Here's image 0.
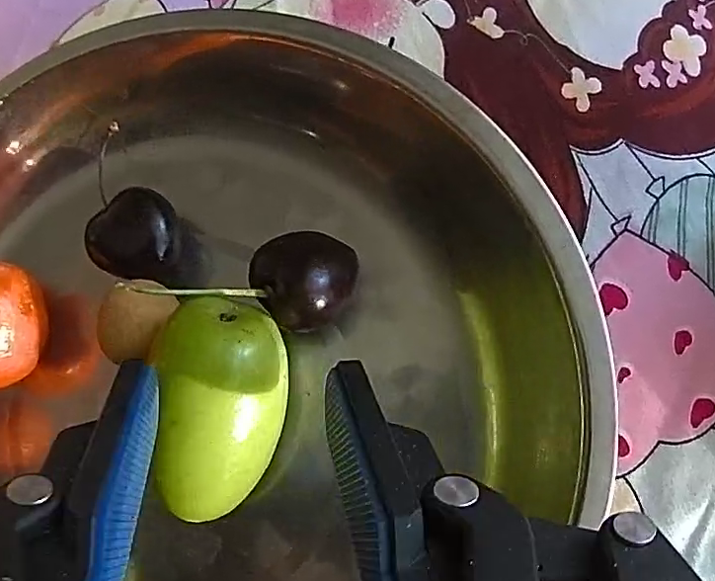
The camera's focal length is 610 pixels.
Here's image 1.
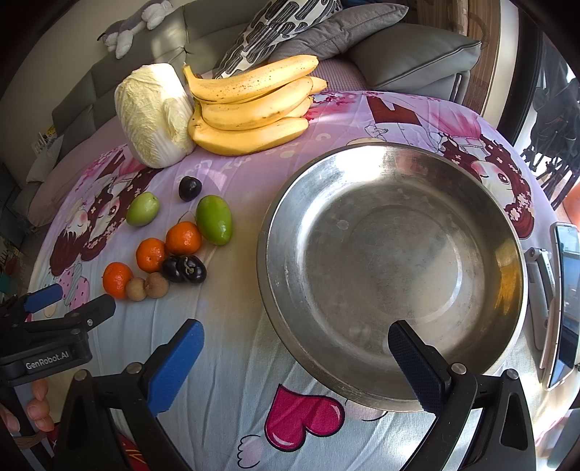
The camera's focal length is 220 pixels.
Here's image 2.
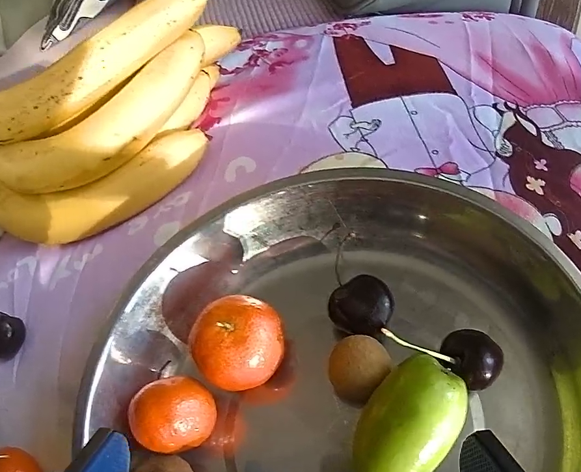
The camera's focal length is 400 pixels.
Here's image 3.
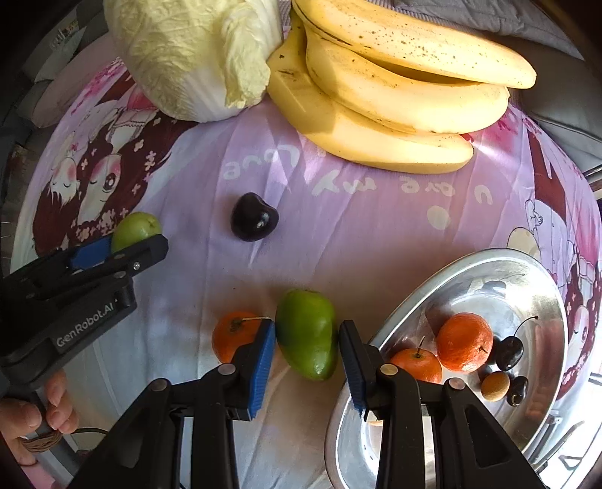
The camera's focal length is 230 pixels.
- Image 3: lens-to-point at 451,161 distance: 0.136 metres.
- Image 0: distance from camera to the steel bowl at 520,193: 0.138 metres.
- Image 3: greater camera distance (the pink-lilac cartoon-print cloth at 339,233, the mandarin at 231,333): The pink-lilac cartoon-print cloth.
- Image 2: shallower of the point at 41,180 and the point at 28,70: The point at 41,180.
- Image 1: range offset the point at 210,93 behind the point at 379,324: 0.063 metres.
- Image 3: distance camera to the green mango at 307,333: 0.115 metres.
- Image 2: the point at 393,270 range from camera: 0.189 metres.
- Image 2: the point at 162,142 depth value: 0.248 metres.
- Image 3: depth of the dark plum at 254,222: 0.133 metres.
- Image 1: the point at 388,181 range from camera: 0.213 metres.
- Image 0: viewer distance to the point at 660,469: 0.147 metres.
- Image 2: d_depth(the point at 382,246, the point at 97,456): 0.115 metres.
